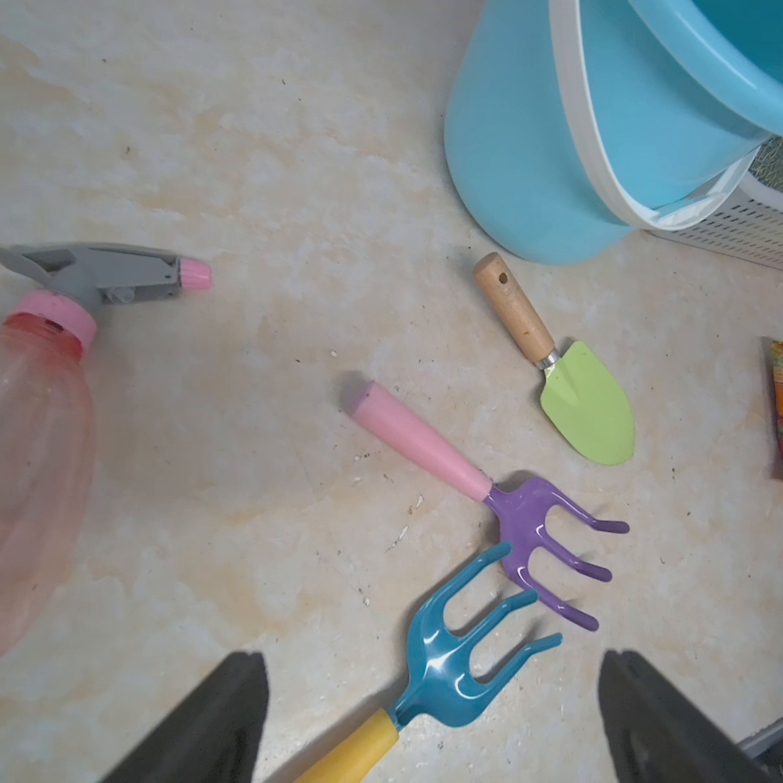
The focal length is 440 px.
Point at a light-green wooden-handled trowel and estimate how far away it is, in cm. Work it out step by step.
Position in the image: (586, 406)
Edges: (477, 265), (629, 458)
Size in pixels = √((629 − 477)² + (458 − 265)²) = 246 px
Physical size ≈ 19.0 cm
Distance = focal length × physical size ÷ size in pixels = 440 × 19.0 ÷ 246 = 34.0 cm
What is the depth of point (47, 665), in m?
0.193
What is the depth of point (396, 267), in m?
0.306
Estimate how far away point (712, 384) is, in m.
0.421
